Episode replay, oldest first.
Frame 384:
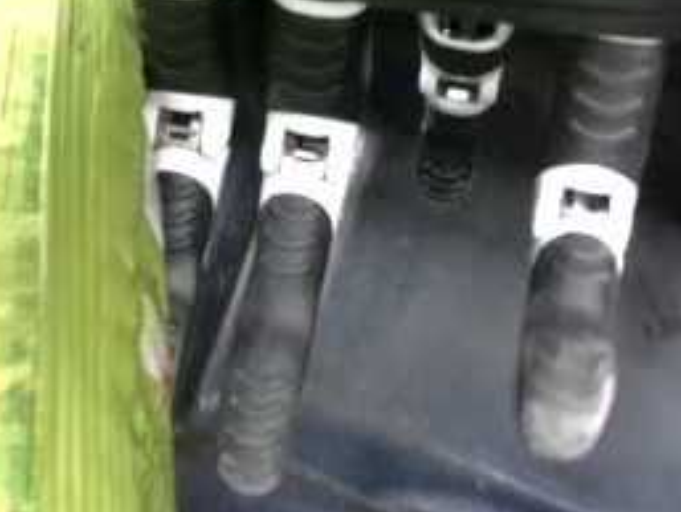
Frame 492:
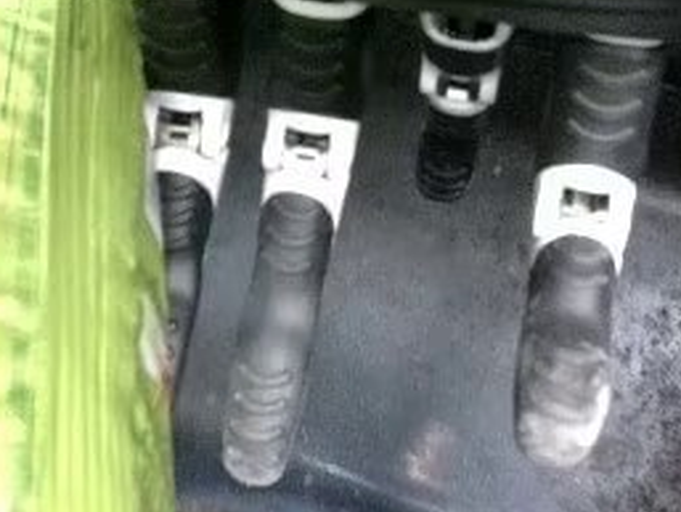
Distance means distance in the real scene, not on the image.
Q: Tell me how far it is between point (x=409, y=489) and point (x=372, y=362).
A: ~45 mm
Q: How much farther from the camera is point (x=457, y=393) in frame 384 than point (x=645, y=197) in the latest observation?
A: 115 mm
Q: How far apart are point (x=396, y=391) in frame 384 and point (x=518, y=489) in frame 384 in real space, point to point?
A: ~71 mm
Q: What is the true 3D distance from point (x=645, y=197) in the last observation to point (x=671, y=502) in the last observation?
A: ~99 mm
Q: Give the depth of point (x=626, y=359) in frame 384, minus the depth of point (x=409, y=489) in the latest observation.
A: 74 mm
